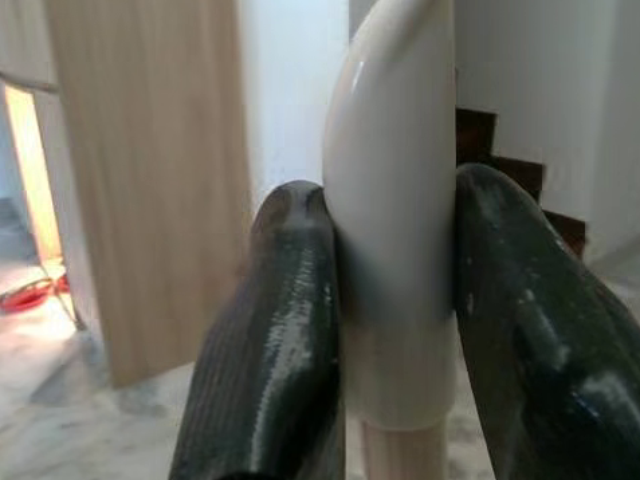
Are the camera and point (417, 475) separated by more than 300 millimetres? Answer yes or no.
No.
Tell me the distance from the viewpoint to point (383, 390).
95 millimetres.
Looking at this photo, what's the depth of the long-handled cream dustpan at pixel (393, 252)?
81 millimetres.
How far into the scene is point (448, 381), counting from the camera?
97 millimetres.
